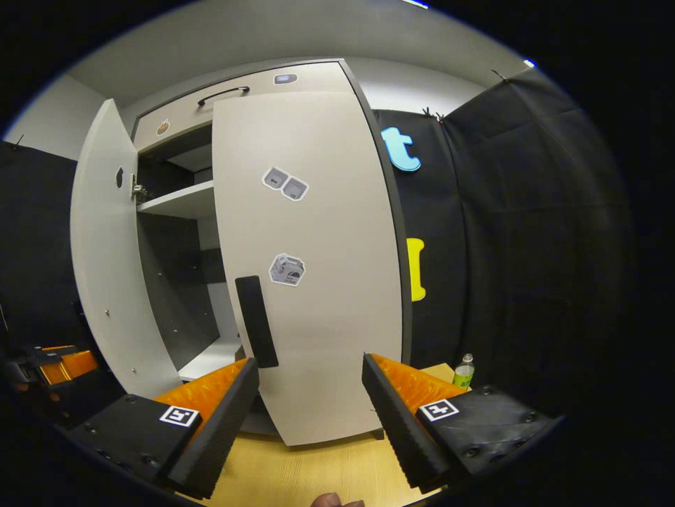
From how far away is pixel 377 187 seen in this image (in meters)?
0.327

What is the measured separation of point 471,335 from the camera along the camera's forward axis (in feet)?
3.223

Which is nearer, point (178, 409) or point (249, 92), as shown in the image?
point (178, 409)

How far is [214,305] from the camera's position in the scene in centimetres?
62.0

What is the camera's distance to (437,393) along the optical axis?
79mm

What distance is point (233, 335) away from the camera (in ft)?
2.064

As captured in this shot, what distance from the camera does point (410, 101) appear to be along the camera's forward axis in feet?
3.396

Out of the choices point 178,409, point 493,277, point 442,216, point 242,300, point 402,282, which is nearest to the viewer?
point 178,409

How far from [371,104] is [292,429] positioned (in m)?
1.571

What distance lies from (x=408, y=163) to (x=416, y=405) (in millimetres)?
1113

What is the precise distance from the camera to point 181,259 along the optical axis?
493 mm

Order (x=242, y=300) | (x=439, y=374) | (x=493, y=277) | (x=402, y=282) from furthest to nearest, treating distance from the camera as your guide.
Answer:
(x=493, y=277)
(x=439, y=374)
(x=402, y=282)
(x=242, y=300)

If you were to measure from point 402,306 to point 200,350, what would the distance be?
1.765 ft

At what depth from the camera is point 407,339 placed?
339 millimetres

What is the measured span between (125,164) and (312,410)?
0.682 metres

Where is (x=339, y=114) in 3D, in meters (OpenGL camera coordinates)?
(0.014, 0.266, -0.314)

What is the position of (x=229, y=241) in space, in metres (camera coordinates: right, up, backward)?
(-0.151, 0.021, -0.289)

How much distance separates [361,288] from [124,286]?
42.0 centimetres

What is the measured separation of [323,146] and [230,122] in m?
0.165

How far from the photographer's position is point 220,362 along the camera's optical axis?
0.434m

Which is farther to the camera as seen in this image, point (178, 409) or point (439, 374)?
point (439, 374)

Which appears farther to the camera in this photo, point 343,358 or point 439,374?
point 439,374

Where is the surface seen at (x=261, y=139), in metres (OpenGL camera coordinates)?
(-0.109, 0.203, -0.292)
